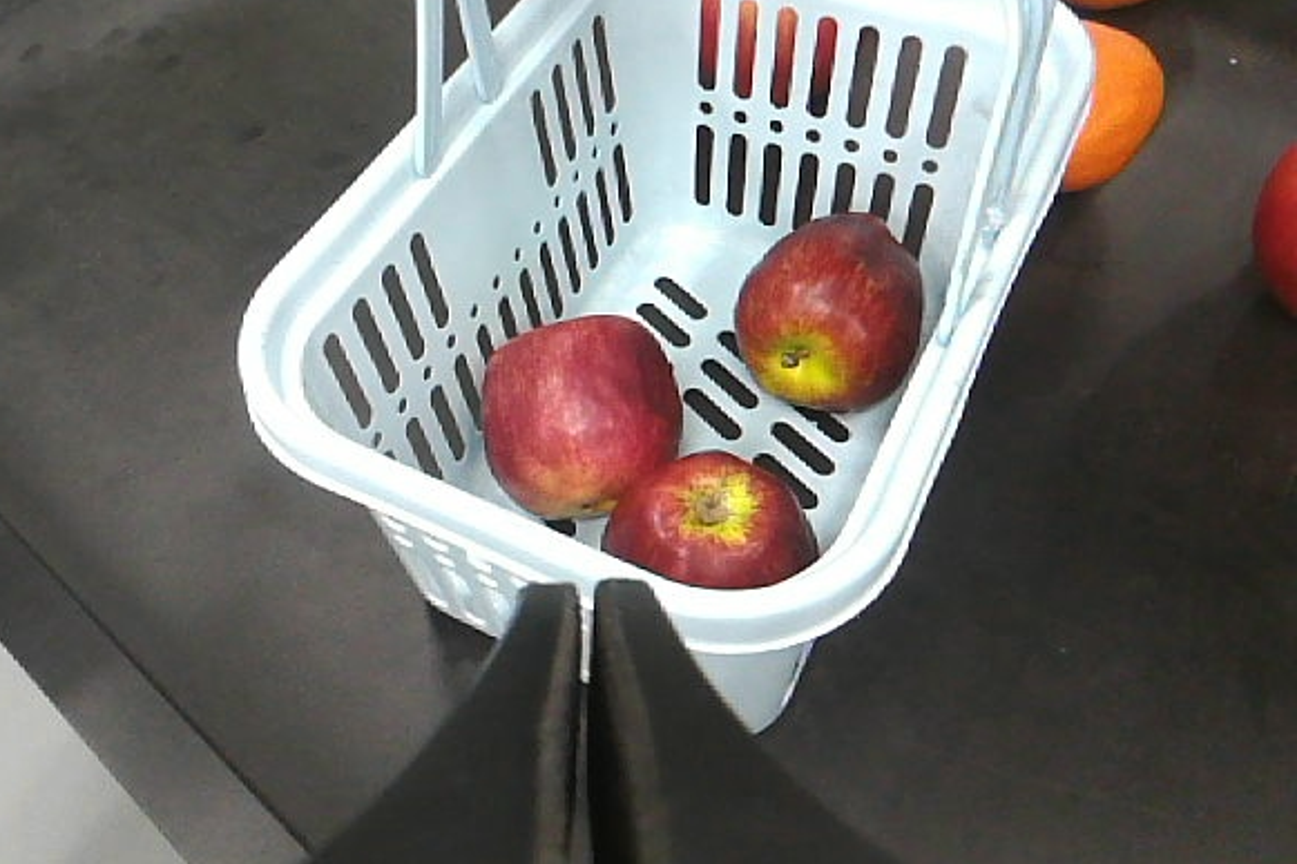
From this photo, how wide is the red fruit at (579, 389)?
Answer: 0.074m
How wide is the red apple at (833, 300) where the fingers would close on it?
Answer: 0.070m
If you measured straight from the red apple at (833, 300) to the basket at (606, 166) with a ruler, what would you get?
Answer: 0.118m
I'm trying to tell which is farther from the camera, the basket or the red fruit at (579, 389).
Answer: the basket
